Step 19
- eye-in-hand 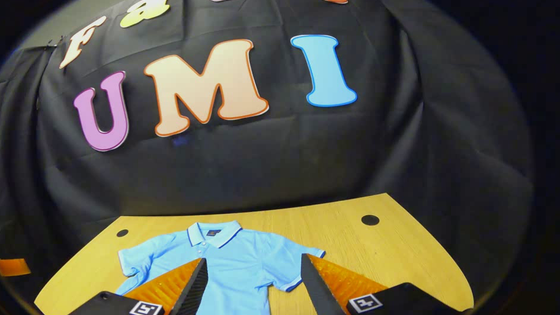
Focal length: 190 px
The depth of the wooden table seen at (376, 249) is 35.2 cm.
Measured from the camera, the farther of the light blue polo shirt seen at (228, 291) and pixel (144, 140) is pixel (144, 140).
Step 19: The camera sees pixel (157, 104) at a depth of 46.9 cm.
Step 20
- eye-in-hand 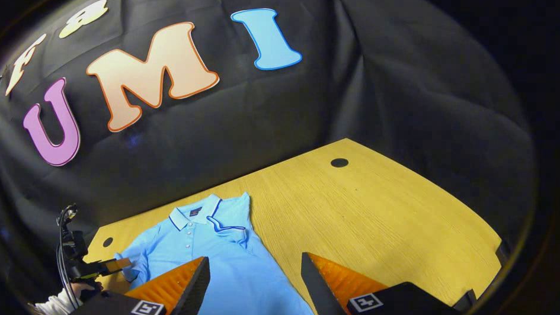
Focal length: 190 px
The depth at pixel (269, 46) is 51.4 cm.
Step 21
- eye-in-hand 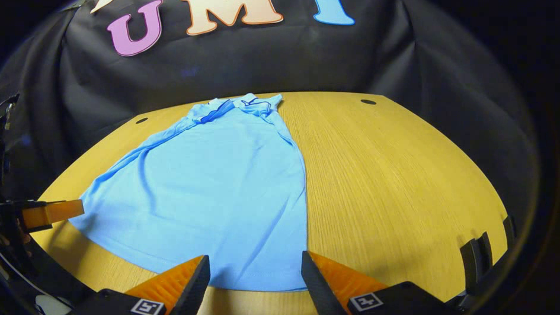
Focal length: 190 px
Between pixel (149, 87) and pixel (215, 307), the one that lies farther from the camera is pixel (149, 87).
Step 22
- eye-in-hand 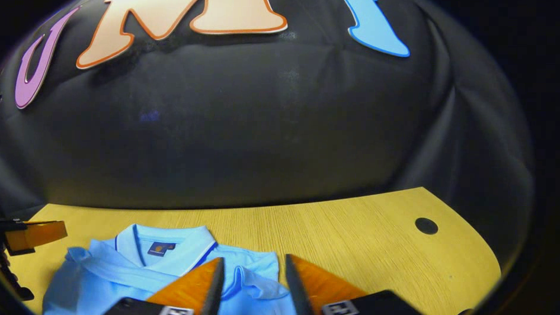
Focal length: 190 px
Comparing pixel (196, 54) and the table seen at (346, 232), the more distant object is the table seen at (346, 232).
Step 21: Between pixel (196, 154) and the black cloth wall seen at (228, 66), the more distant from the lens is the black cloth wall seen at (228, 66).
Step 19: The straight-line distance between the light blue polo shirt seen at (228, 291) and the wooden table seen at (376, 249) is 34.3 cm.
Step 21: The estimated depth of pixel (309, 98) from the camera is 60.6 cm.
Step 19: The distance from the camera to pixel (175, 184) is 54.2 cm.
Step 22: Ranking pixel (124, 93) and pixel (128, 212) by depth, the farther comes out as pixel (128, 212).
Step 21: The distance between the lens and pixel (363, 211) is 19.8 cm.
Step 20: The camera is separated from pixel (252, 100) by 55.2 cm.
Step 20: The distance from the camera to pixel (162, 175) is 50.4 cm.
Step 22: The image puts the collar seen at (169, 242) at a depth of 22.0 cm.
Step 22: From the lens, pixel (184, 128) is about 25.2 cm away.
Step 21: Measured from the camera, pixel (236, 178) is 26.1 cm away.
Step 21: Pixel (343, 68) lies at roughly 66.4 cm from the camera.
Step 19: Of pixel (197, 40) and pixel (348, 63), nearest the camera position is pixel (197, 40).
